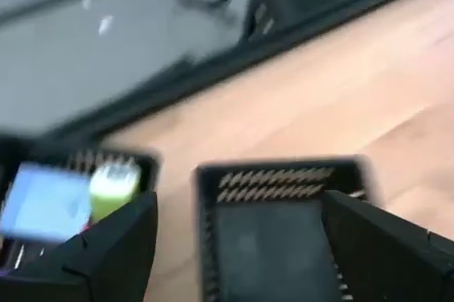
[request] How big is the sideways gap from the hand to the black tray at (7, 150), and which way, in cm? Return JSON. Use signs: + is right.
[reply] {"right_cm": -13.7}
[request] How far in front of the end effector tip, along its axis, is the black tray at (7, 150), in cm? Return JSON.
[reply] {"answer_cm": 9.9}
